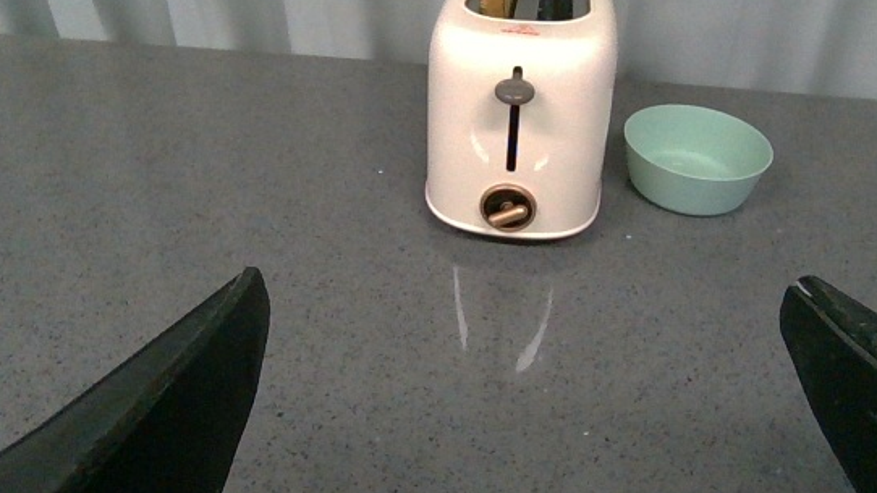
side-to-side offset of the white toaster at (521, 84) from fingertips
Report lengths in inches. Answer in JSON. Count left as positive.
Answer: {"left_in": -1.1}
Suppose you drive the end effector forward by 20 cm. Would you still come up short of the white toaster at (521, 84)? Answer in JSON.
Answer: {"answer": true}
